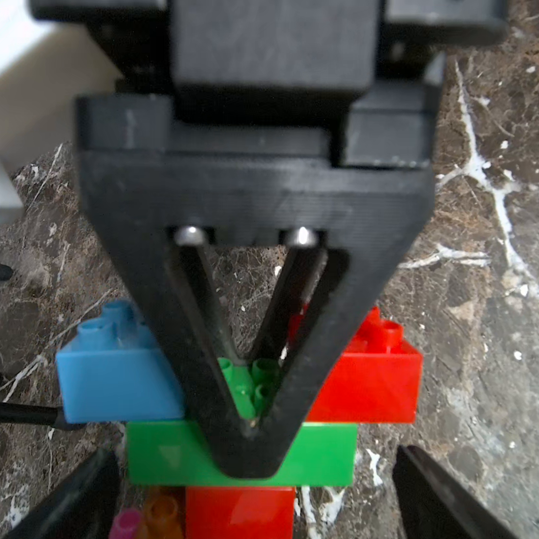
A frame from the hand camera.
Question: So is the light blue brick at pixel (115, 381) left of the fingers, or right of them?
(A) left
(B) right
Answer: A

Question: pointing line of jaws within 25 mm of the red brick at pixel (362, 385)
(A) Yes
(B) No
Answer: B

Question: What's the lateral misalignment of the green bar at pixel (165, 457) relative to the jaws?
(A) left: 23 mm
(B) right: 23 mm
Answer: A

